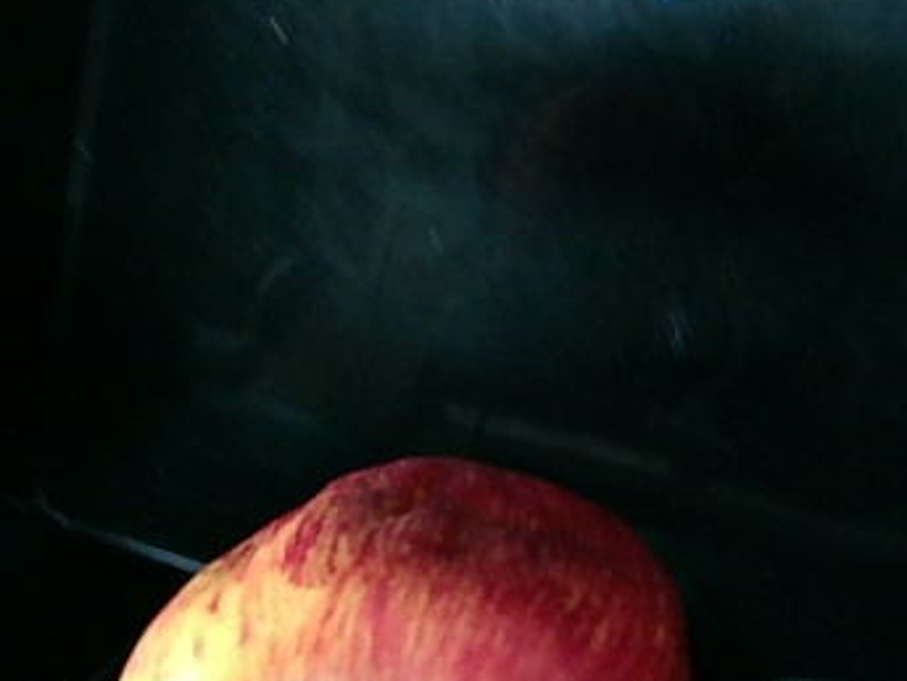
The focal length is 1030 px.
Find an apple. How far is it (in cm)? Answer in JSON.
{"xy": [404, 663], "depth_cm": 9.6}
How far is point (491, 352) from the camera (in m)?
0.243
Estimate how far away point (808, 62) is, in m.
0.212
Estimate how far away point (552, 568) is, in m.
0.108
